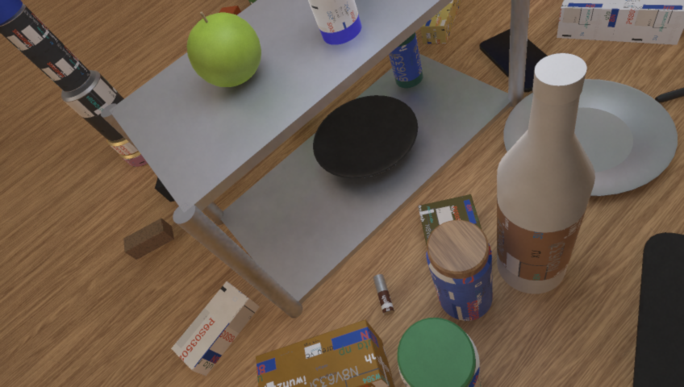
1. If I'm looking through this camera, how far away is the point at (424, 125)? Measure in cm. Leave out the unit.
66.2
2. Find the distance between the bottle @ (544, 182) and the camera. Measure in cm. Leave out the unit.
32.9
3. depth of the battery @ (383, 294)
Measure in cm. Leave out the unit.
52.5
